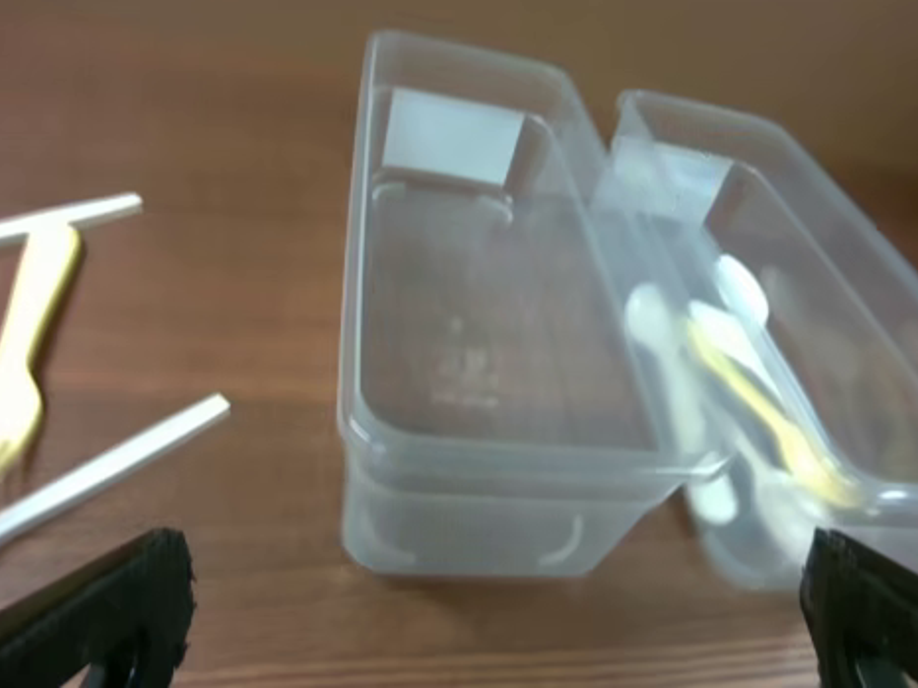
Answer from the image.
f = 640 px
<question>Measured only along the gripper's pointing direction, how far away from the fingertips is the white fork handle located at (85,213) (centimeters)?</question>
<answer>About 27.4 centimeters, forward only.</answer>
<question>Quick one: lateral offset from the jaws to the white fork handle located at (85,213) (centimeters)?</question>
<answer>23.0 centimeters left, roughly.</answer>
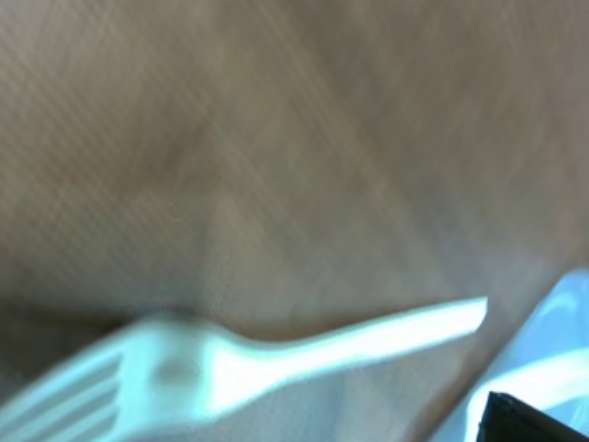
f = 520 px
<question>Measured only along the gripper's pointing direction, how far away from the fingertips is the white plastic fork (centimeters)?</question>
<answer>About 2.4 centimeters, forward only.</answer>
<question>Quick one: lateral offset from the jaws to the white plastic fork (centimeters)?</question>
<answer>1.4 centimeters left, roughly.</answer>
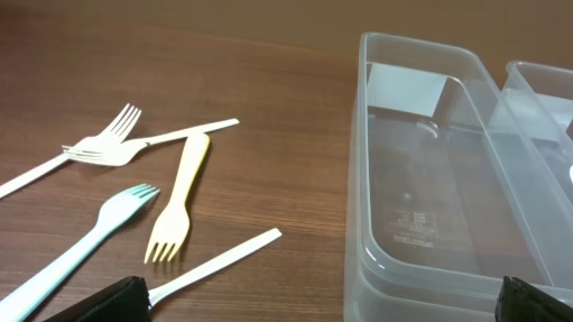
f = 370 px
<question>Measured only along the gripper's pointing direction, how far away from the fingertips is the white plastic fork located at (116,131) (centimeters)?</question>
<answer>About 26.5 centimeters, forward only.</answer>
<question>Quick one: lateral offset from the jaws to the white plastic fork located at (116,131) (centimeters)?</question>
<answer>20.6 centimeters left, roughly.</answer>
